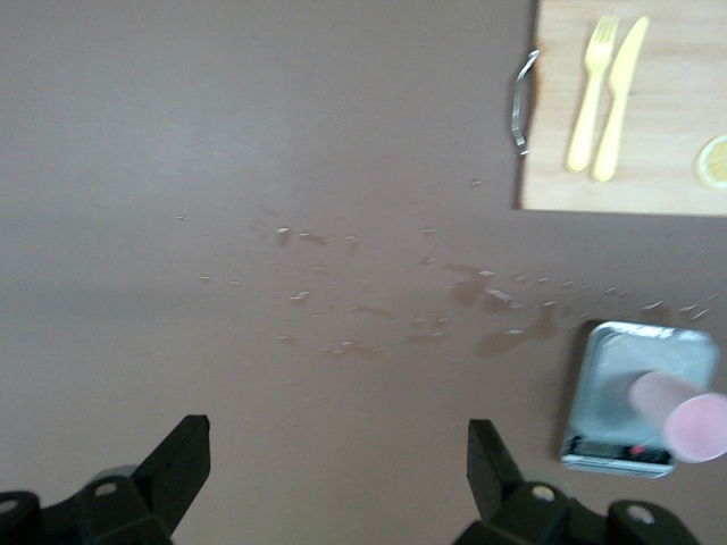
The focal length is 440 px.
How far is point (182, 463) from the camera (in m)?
0.128
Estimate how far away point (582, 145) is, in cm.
49.1
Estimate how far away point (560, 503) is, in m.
0.101
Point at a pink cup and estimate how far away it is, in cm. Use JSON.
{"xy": [687, 413], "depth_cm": 44.4}
